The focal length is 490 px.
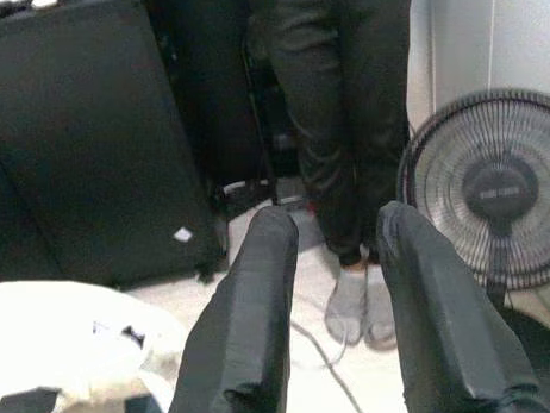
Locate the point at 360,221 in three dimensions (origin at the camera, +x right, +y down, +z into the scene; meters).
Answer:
(0.213, 0.037, 1.226)

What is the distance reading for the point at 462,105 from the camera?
81.4 centimetres

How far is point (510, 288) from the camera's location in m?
0.808

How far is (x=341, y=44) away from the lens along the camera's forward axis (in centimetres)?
101.9

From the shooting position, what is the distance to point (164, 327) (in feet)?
2.450

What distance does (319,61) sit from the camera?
39.67 inches

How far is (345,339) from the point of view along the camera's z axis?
3.943 feet

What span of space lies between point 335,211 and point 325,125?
0.729ft

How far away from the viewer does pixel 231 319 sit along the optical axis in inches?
2.79

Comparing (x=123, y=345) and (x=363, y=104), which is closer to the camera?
(x=123, y=345)

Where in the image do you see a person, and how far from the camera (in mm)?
[337,94], 1053 mm

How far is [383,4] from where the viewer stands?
976 mm

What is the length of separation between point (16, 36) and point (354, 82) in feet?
2.458

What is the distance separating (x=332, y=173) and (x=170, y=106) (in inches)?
16.77

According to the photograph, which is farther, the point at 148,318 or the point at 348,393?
the point at 348,393

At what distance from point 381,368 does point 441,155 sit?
54.8cm

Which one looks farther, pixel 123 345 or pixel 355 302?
pixel 355 302

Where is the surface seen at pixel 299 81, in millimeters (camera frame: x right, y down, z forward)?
(51, -268, 1026)
